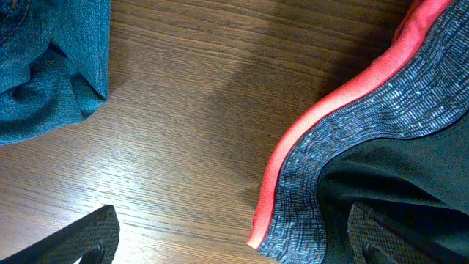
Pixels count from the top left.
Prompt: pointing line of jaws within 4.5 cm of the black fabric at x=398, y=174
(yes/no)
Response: No.

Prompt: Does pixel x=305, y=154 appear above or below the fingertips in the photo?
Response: Above.

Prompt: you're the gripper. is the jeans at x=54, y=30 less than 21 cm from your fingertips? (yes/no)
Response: Yes.

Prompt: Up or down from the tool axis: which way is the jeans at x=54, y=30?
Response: Up.

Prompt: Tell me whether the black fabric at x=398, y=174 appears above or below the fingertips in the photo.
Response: Above.

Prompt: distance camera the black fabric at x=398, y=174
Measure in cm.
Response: Approx. 15 cm.

